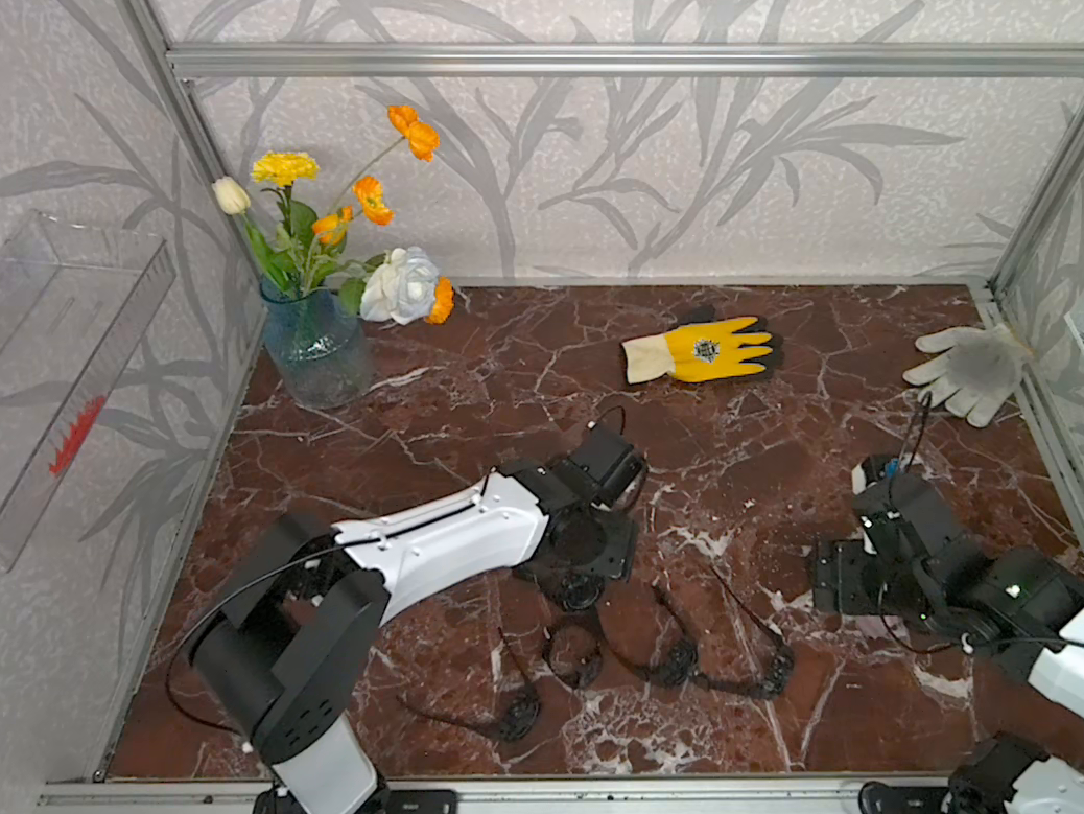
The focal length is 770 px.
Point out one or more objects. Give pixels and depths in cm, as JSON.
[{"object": "black watch", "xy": [775, 683], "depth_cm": 80.3}, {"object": "black watch curled strap", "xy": [576, 650], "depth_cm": 86.8}]
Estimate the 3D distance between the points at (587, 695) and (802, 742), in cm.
23.1
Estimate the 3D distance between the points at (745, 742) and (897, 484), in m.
0.364
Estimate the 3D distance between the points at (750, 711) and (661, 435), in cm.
36.3
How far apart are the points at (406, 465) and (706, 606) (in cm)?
43.3
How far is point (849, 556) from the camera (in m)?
0.708
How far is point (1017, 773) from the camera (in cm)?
64.7
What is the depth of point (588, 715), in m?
0.825
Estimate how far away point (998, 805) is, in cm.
63.5
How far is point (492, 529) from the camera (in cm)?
57.7
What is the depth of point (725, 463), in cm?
102.7
